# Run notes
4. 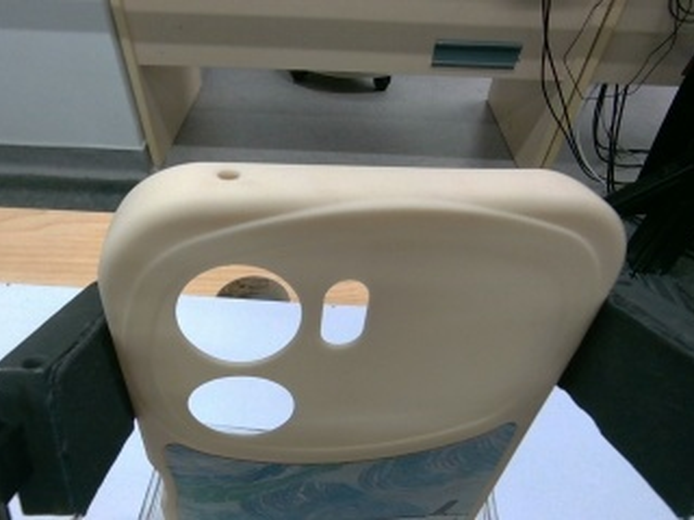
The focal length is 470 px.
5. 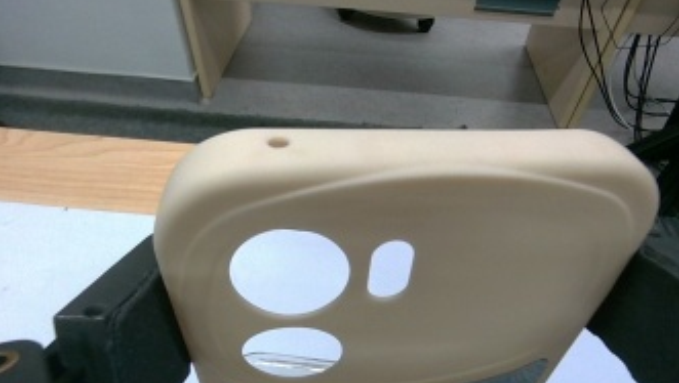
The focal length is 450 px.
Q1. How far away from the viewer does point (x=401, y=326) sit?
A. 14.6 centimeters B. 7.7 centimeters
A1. B

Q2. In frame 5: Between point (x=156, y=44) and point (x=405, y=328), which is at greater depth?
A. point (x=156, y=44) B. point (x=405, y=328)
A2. A

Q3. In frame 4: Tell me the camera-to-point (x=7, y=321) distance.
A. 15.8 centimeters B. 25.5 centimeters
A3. B

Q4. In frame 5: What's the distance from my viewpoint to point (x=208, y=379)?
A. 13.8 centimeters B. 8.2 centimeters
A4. B

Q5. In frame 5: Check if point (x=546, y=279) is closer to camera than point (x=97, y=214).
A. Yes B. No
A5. A

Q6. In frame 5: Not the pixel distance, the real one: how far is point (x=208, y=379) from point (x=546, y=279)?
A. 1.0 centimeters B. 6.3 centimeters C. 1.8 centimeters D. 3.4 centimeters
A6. B

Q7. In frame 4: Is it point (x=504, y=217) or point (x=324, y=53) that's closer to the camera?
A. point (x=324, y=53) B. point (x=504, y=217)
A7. B

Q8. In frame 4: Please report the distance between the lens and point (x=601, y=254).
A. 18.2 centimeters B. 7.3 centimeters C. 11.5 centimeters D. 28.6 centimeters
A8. B

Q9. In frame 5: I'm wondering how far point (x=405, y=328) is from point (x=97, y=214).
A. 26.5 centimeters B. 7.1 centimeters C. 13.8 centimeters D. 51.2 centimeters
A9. A

